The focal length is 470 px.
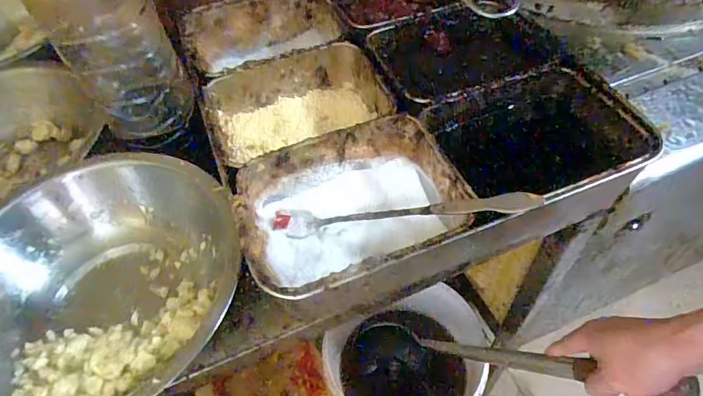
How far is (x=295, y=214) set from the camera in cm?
35.0

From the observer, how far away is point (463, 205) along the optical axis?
0.29 metres

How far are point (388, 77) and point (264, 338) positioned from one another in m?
0.22

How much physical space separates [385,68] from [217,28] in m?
0.19

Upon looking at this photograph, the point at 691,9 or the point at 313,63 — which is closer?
the point at 313,63

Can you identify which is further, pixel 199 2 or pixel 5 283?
pixel 199 2

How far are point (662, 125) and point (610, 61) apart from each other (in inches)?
6.47

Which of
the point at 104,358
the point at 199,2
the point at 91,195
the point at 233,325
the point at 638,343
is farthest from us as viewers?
the point at 199,2

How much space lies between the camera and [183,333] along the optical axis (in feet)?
0.93

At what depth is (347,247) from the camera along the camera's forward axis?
13.15 inches

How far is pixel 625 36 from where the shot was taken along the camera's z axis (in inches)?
22.07

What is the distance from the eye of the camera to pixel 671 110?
41.3 centimetres

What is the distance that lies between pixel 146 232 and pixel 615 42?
54.9 cm

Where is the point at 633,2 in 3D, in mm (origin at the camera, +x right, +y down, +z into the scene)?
(341, -236, 564)

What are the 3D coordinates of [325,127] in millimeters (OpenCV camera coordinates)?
(-23, -61, 403)

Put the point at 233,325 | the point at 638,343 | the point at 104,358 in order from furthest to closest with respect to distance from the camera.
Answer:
the point at 638,343 → the point at 233,325 → the point at 104,358

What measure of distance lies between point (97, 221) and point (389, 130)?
0.730 ft

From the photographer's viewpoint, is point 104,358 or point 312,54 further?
point 312,54

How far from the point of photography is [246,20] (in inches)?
18.15

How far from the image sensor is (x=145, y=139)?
1.121 ft

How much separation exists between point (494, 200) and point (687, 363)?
0.780 ft

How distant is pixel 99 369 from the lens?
25.9cm

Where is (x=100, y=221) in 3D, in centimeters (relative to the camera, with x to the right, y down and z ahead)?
(-18.3, 1.7, 33.9)
